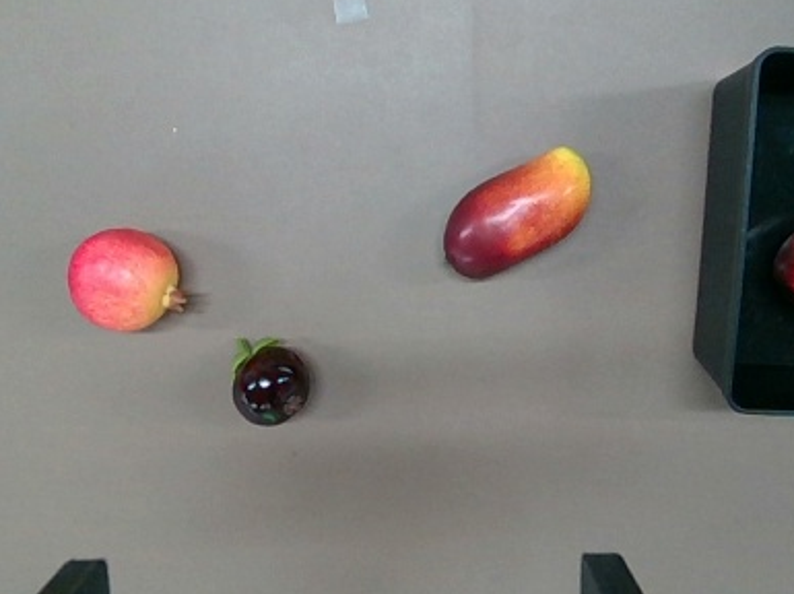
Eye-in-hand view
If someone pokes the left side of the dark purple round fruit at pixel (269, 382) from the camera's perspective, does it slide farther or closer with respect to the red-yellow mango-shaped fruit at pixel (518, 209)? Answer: closer
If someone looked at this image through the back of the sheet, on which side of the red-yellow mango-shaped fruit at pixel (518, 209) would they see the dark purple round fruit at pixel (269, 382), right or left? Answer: right
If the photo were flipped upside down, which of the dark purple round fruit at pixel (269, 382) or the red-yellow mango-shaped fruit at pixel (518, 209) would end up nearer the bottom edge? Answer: the red-yellow mango-shaped fruit
